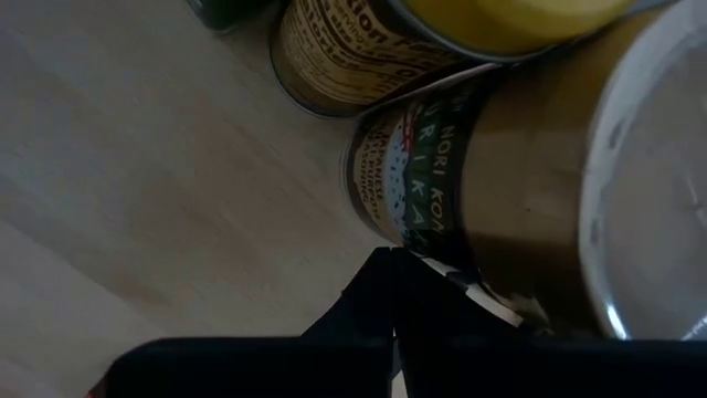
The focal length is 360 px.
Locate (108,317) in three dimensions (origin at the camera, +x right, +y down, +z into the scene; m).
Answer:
(-0.089, 0.042, 0.128)

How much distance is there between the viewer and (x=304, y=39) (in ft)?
0.297

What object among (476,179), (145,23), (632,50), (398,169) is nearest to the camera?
(632,50)

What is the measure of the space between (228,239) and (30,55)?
0.084m

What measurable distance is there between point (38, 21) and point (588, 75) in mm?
149

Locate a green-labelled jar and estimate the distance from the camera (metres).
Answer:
(420, 189), 0.086 metres

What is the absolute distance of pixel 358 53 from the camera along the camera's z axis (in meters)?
0.075

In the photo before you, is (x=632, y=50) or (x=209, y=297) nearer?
(x=632, y=50)

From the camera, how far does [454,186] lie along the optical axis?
2.92 inches

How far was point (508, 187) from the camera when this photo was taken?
6.0 centimetres

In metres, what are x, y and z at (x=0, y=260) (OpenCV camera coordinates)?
(-0.116, 0.019, 0.116)

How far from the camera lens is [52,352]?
0.248 meters

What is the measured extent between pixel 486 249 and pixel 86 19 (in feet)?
0.453

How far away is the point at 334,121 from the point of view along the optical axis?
142 mm

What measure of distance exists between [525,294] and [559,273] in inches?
0.44

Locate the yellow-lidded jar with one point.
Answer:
(498, 22)

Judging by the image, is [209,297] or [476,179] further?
[209,297]

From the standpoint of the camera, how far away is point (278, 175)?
140 mm

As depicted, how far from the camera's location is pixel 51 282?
0.121 metres
